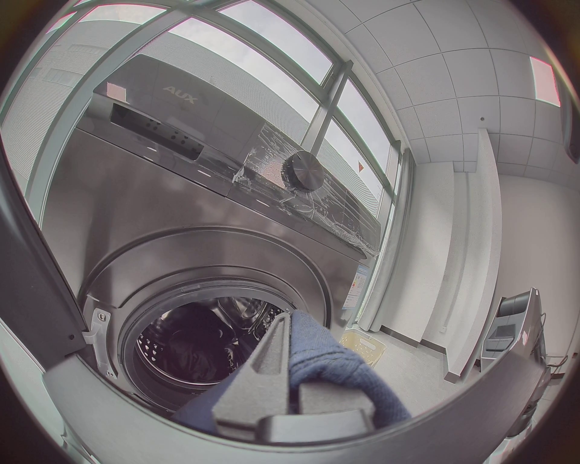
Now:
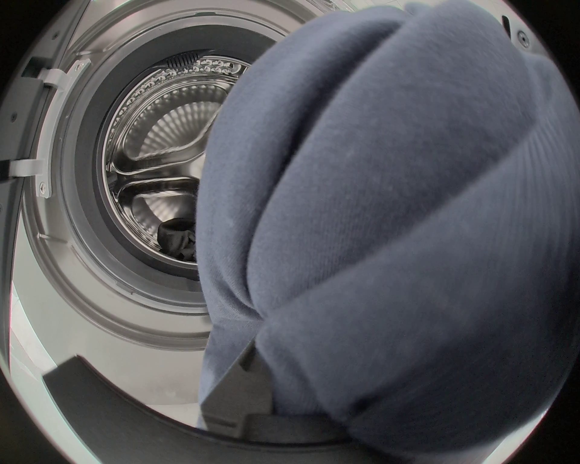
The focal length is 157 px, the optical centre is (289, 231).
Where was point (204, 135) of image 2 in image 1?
hidden
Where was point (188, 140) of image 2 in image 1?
hidden
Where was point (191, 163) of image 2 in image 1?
hidden
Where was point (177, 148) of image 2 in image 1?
hidden
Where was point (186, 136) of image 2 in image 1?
hidden
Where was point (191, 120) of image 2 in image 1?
hidden
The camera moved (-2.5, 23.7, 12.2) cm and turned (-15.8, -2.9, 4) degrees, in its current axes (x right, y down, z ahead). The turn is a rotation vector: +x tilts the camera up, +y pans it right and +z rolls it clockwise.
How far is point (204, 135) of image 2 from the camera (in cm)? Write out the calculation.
In image 1: hidden, so can't triangulate
Estimated depth ≈ 31.4 cm
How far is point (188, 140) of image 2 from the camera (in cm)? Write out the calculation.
In image 1: hidden, so can't triangulate
Estimated depth ≈ 30.3 cm
